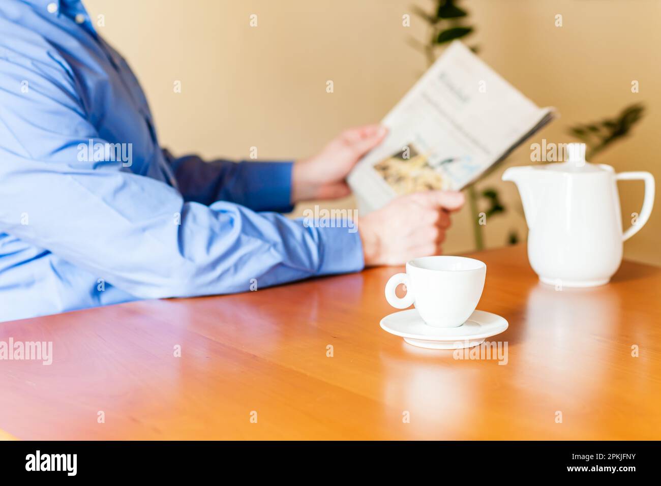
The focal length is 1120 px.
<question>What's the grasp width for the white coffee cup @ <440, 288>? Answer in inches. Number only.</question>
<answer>2.8</answer>
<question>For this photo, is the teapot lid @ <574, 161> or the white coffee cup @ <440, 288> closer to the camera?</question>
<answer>white coffee cup</answer>
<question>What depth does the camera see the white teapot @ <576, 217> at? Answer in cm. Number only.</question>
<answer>134.7</answer>
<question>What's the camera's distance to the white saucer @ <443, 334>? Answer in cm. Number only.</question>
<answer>113.5</answer>
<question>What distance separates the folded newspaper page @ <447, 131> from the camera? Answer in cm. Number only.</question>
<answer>161.8</answer>
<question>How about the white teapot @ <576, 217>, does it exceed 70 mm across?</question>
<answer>Yes.</answer>
